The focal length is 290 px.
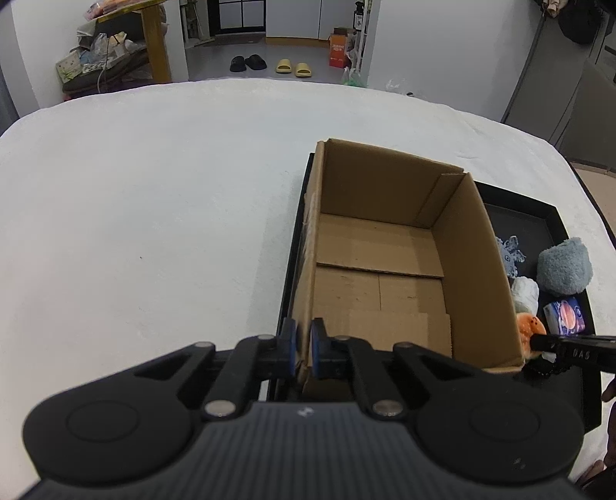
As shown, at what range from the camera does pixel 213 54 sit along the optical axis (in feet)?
6.564

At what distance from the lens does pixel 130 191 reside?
1.146 ft

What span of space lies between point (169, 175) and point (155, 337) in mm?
237

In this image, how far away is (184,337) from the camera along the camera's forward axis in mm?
244

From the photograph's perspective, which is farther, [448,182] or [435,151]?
[435,151]

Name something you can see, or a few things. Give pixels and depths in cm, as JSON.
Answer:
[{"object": "burger plush", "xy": [531, 327], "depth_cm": 22.4}, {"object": "cardboard box", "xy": [389, 265], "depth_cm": 28.0}]

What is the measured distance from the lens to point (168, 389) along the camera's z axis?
62 millimetres

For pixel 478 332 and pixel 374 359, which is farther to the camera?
pixel 478 332

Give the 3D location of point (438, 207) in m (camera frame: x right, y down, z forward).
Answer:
(0.147, -0.052, 0.285)

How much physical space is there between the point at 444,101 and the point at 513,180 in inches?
51.22

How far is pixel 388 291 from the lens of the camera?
0.267 metres

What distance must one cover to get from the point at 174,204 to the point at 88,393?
322mm

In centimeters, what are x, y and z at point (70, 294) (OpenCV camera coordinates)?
(-27.7, 4.6, 25.4)

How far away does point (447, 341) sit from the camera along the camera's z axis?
23.5cm

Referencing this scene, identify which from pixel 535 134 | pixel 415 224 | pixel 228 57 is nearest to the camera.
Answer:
pixel 415 224

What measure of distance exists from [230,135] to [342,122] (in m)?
0.195

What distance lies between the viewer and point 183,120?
458 millimetres

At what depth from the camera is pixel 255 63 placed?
5.489ft
